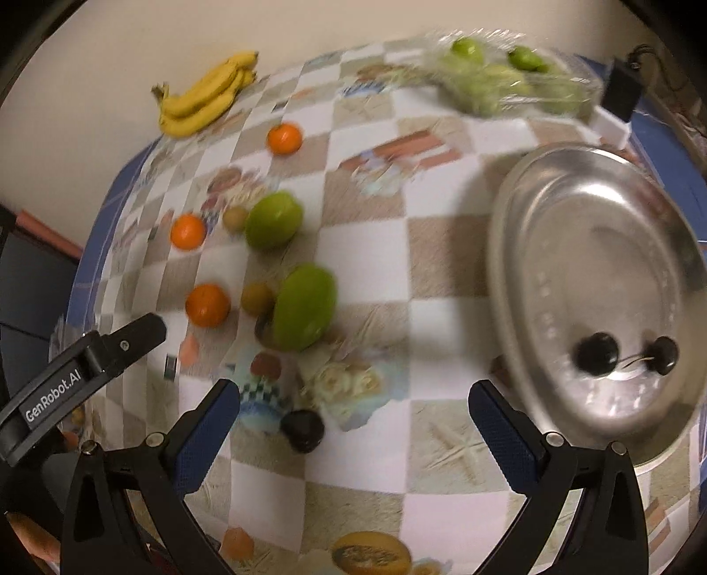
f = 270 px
A string stretched from point <154, 205> to the whole shallow steel bowl seen at <522, 274> would measure 46 centimeters.
Of point <511, 310> and point <313, 191>, the one nearer the lens is point <511, 310>.
Point <323, 91> has a depth from the camera of 26 centimeters.
From the lens, point <398, 123> is about 21 centimeters away.
The estimated depth of the whole shallow steel bowl seen at <522, 274> from the camera is 14 centimeters.
The photo places point <154, 205> at a depth of 31 centimeters.
Comparing point <519, 367> and point <506, 183>, the more distant object is point <506, 183>.
